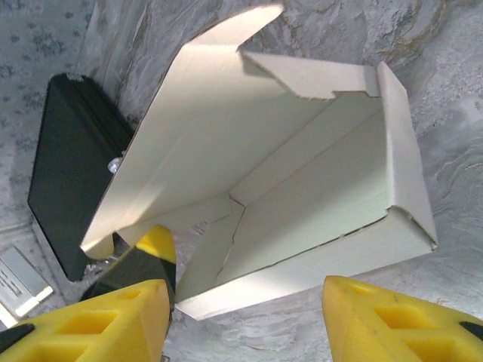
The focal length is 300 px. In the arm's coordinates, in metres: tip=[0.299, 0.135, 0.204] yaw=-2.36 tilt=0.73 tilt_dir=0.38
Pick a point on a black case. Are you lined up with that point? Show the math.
Black case: at (84, 132)
Where the gripper would land if lowered straight down: (393, 191)
Gap right in the image ≈ -0.359 m
Gap up in the image ≈ 0.050 m
Image right, in the arm's axes = (cos(yaw), sin(yaw)) = (cos(-2.36), sin(-2.36)) = (-0.710, -0.704)
Image up, in the arm's axes = (-sin(yaw), cos(yaw)) = (0.704, -0.710)
Move = gap right · image right + gap up · image up = -0.359 · (-0.710, -0.704) + 0.050 · (0.704, -0.710) = (0.290, 0.217) m
Goal = tip + move = (0.299, 0.135) + (0.290, 0.217) = (0.589, 0.352) m
Length of the move = √(0.290² + 0.217²) = 0.362 m
Lined up (within 0.02 m)? 0.362 ≥ 0.02, so no
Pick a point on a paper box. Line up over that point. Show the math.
Paper box: at (290, 152)
Where the gripper would land if lowered straight down: (393, 191)
Gap right in the image ≈ -0.074 m
Gap up in the image ≈ 0.031 m
Image right, in the arm's axes = (cos(yaw), sin(yaw)) = (cos(-2.36), sin(-2.36)) = (-0.710, -0.704)
Image up, in the arm's axes = (-sin(yaw), cos(yaw)) = (0.704, -0.710)
Move = gap right · image right + gap up · image up = -0.074 · (-0.710, -0.704) + 0.031 · (0.704, -0.710) = (0.074, 0.030) m
Goal = tip + move = (0.299, 0.135) + (0.074, 0.030) = (0.373, 0.165) m
Length of the move = √(0.074² + 0.030²) = 0.080 m
Lined up before moving (within 0.02 m)? 0.080 ≥ 0.02, so no
